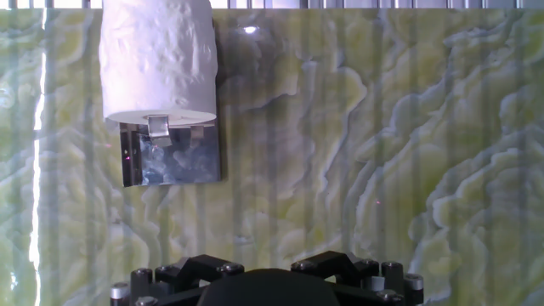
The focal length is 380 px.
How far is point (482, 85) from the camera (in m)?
0.43
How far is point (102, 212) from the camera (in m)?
0.42
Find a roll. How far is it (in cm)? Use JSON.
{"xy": [157, 49], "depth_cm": 30.6}
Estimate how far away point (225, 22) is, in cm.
42.2
